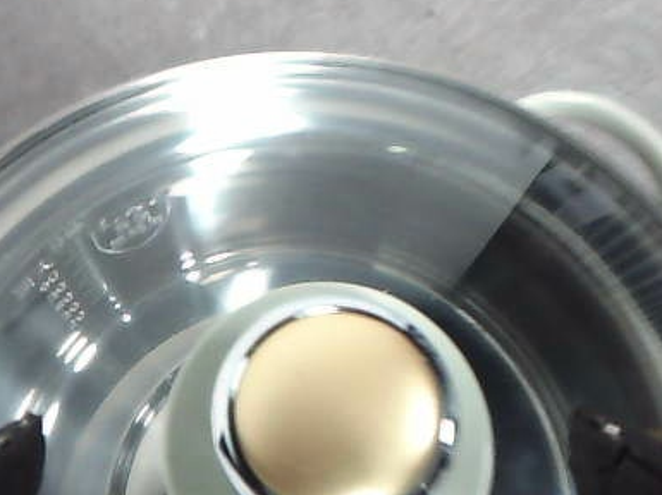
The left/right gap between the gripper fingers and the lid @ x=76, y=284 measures 0.072 m to the left.
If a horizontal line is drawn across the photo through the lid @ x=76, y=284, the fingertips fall below it.
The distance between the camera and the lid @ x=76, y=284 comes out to 0.243 m.
